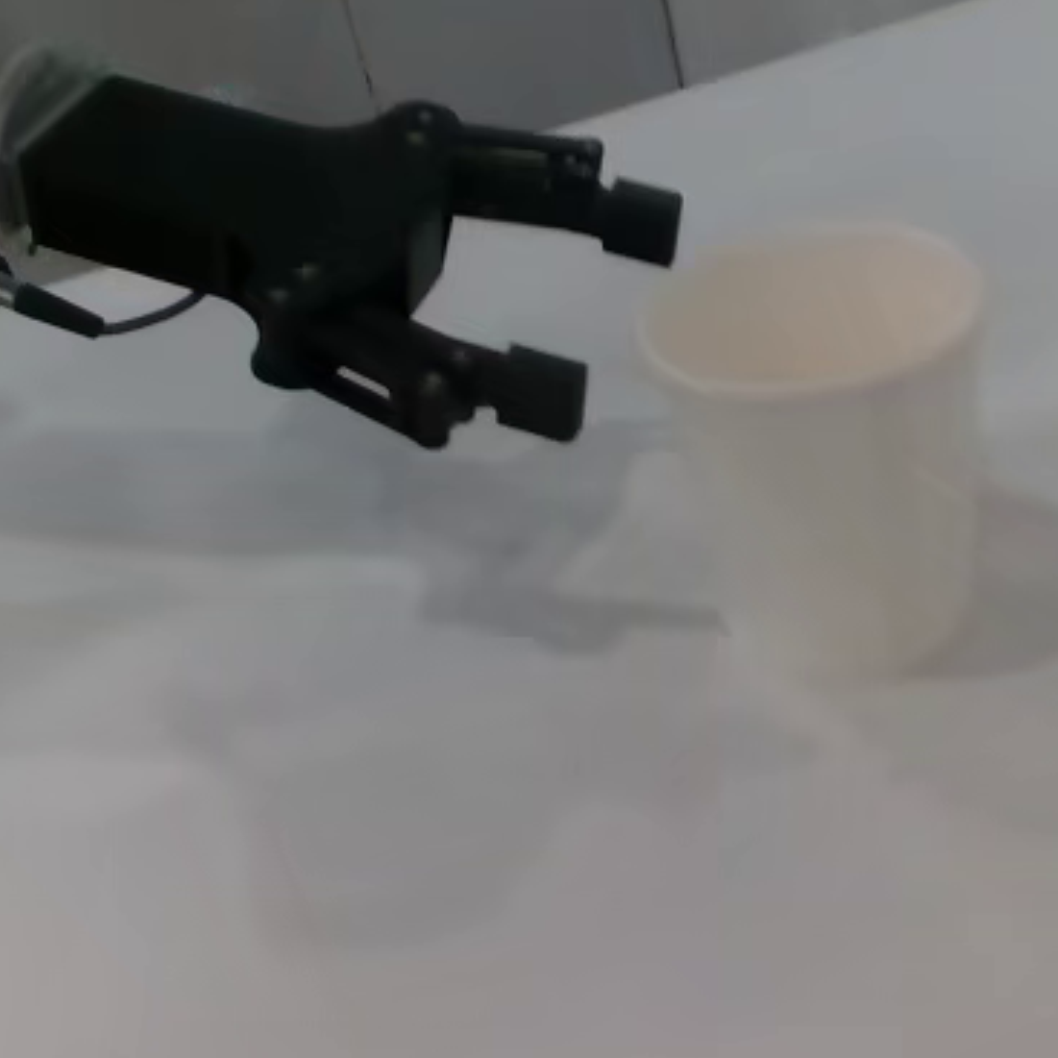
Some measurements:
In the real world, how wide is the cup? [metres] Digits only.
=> 0.059
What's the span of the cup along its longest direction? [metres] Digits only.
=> 0.099
